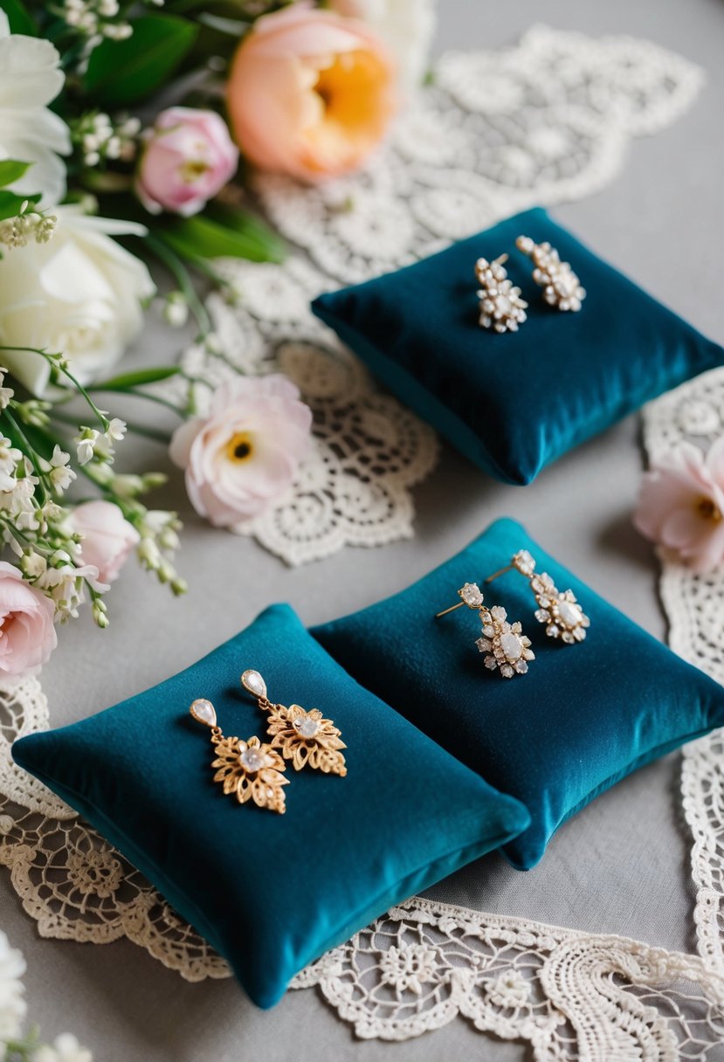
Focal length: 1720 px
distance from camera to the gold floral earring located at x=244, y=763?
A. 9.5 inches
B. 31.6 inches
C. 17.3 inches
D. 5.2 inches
C
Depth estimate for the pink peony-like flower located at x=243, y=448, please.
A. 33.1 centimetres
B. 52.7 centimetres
B
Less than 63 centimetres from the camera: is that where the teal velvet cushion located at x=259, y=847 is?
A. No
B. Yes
B
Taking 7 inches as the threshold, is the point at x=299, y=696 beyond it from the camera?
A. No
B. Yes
B
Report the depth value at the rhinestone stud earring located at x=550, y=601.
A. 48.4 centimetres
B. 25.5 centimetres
A
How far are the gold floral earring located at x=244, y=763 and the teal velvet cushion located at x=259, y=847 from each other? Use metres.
0.024 metres
